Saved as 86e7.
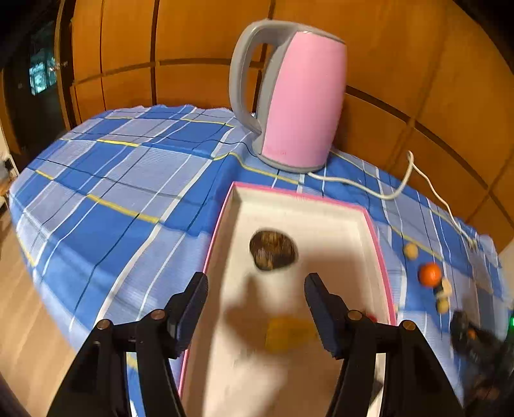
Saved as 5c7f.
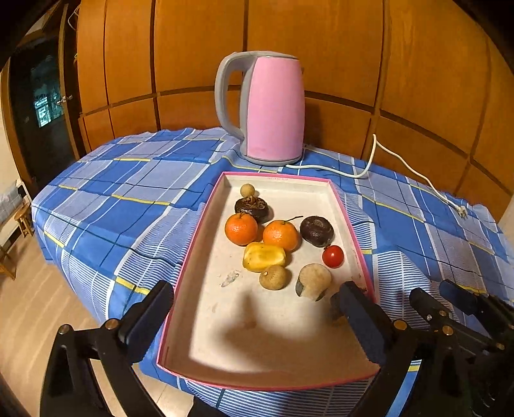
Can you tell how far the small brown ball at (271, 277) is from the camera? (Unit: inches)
around 7.2 inches

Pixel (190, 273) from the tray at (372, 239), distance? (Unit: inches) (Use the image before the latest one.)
around 8.5 inches

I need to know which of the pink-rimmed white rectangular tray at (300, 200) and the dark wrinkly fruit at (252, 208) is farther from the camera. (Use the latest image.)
the pink-rimmed white rectangular tray

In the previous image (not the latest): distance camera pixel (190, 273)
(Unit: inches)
around 7.3 inches

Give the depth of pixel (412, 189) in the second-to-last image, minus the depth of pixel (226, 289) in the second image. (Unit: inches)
7.3 inches

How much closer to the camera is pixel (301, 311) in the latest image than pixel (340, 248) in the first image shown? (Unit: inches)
2.1 inches

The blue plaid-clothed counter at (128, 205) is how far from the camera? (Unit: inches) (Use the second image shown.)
around 12.0 inches

